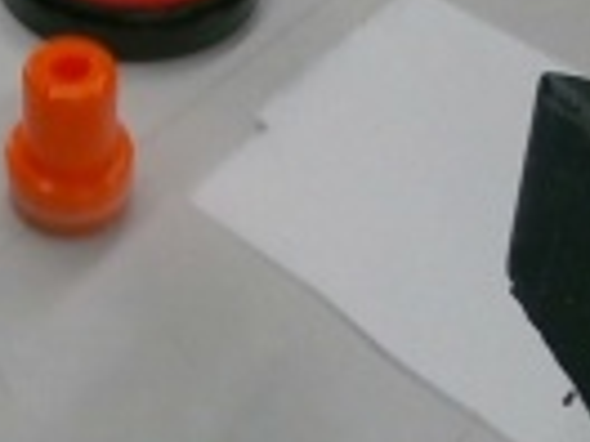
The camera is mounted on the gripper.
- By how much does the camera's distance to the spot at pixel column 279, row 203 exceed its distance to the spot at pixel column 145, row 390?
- 3.4 centimetres.
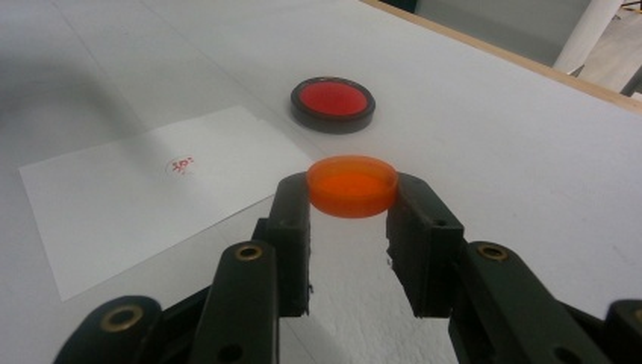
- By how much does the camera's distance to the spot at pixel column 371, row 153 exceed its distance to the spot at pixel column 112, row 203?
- 5.2 centimetres.
